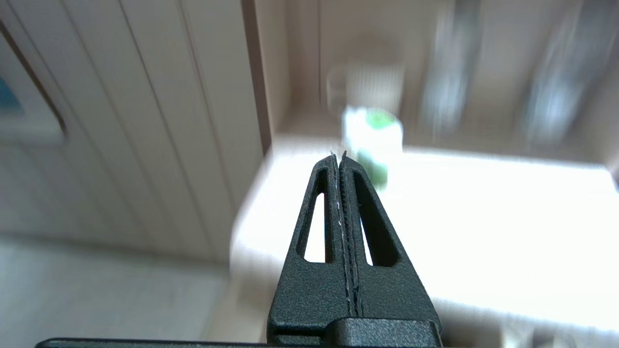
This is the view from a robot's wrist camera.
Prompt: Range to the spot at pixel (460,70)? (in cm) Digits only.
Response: 46.0

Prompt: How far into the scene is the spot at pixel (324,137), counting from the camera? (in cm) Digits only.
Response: 50.4

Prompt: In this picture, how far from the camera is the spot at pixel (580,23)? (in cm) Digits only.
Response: 40.8

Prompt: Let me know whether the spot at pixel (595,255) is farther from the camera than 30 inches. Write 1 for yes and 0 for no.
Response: 0

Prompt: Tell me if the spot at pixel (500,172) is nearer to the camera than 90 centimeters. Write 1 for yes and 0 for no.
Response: 1

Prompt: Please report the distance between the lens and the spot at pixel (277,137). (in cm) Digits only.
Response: 50.6

